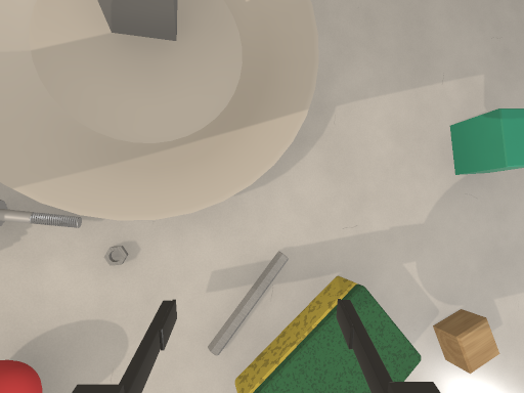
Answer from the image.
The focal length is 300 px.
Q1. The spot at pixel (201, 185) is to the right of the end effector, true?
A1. no

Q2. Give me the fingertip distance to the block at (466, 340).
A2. 0.139 m

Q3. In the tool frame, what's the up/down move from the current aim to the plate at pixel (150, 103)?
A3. 0.102 m up

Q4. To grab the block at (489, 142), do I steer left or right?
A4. right

